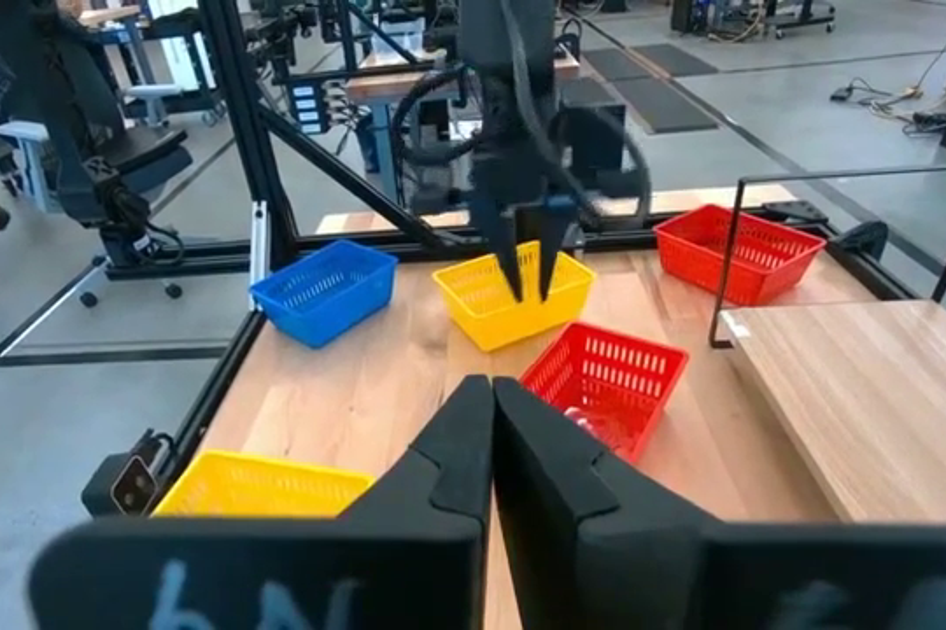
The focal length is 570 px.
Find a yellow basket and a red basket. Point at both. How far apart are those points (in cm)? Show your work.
Yellow basket: at (496, 321), depth ≈ 59.9 cm
Red basket: at (605, 375), depth ≈ 54.7 cm
Offset across the image ≈ 11.2 cm
Depth offset = 59.9 − 54.7 = 5.2 cm
Distance = √(offset across the image² + depth offset²) = √(11.2² + 5.2²) = 12.3 cm
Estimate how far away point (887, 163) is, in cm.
307.1
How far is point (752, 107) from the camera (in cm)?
410.7
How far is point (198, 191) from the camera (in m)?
3.757
